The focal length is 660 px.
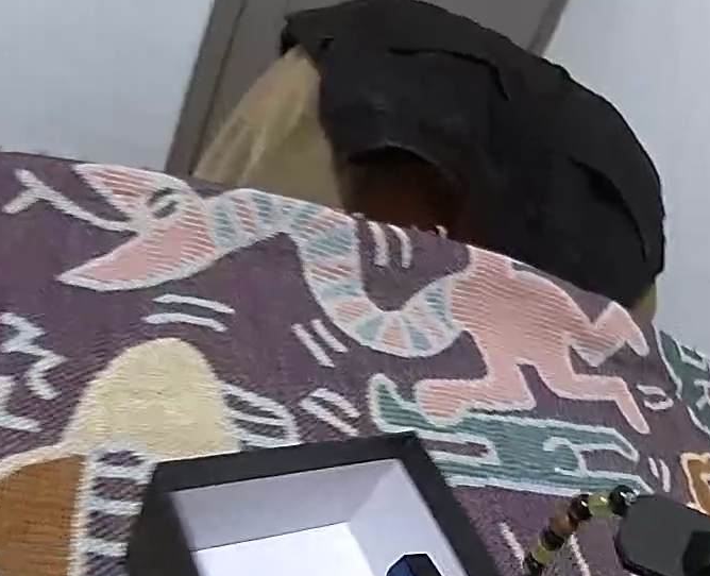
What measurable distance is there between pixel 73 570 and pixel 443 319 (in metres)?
0.300

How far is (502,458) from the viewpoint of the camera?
1.157ft

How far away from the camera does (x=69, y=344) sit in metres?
0.279

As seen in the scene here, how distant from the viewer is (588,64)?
5.161 ft

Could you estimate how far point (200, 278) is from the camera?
36.3 cm

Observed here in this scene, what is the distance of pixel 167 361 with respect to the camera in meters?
0.299

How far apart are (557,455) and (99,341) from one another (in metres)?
0.272

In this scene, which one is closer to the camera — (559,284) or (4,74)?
(559,284)

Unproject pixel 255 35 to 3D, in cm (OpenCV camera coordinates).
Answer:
(-21.3, -62.8, 152.7)

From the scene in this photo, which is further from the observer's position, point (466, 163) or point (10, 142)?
point (10, 142)

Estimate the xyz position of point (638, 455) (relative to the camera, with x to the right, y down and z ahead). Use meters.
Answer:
(0.208, 0.108, 0.428)

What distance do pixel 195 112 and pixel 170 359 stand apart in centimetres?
141.7

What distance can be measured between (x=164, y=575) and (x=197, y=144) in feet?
5.208

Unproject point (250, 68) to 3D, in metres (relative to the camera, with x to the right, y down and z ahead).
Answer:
(-0.237, -0.557, 1.577)

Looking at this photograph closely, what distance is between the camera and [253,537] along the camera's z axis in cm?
23.3

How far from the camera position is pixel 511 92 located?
2.210 ft

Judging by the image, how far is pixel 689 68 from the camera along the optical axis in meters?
1.264

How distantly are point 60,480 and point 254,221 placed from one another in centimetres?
22.0

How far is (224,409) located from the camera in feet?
0.947

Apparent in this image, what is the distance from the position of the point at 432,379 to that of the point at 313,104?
0.320 metres

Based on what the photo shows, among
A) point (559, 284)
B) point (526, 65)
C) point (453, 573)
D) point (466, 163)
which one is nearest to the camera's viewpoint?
point (453, 573)

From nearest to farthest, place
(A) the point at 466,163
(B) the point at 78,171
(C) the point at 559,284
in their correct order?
(B) the point at 78,171, (C) the point at 559,284, (A) the point at 466,163
